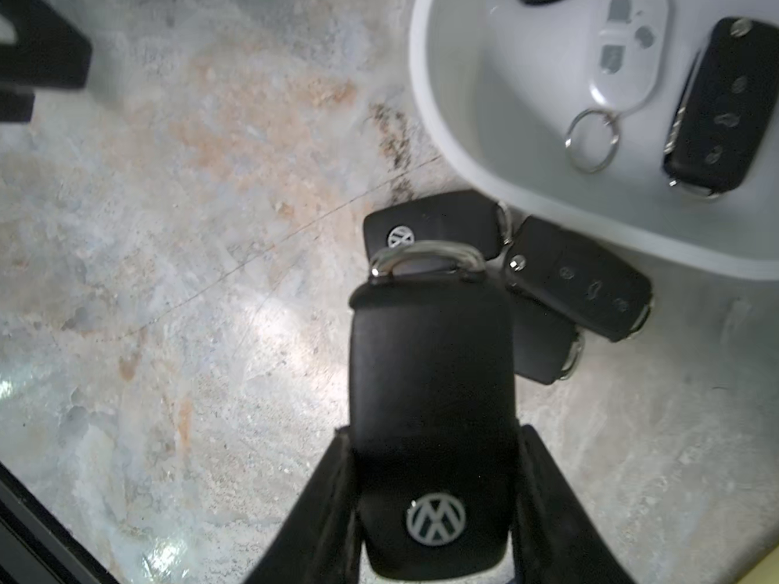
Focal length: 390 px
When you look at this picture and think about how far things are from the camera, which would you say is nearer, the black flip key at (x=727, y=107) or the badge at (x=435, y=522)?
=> The badge.
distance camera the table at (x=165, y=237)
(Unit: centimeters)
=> 21.2 cm.
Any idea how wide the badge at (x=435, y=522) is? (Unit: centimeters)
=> 1.2 cm.
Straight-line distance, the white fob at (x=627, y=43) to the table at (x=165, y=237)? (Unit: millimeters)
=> 247 mm.
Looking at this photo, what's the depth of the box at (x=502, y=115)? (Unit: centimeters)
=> 19.1 cm.
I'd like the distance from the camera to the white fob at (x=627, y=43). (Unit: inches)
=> 7.0 in.
